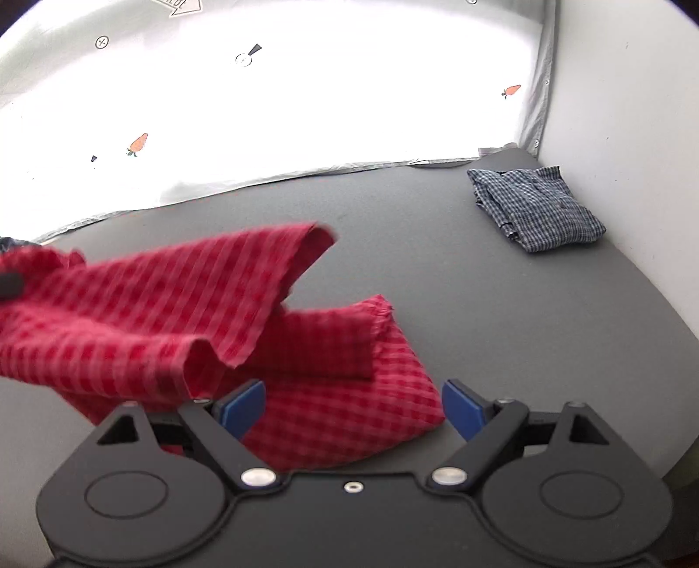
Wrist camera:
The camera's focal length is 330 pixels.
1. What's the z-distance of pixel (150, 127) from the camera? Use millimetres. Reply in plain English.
Approximately 464 mm.
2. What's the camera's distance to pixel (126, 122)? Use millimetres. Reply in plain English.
Estimated at 435 mm.
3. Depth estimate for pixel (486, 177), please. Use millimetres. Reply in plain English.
About 590 mm.
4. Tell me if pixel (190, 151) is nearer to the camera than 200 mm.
no
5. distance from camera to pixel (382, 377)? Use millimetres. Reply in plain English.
Looks like 258 mm.
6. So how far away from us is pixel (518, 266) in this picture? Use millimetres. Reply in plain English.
Approximately 483 mm.
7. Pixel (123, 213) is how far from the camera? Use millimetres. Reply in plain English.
Its depth is about 587 mm.
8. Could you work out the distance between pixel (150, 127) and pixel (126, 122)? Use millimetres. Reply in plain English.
They're about 56 mm apart.
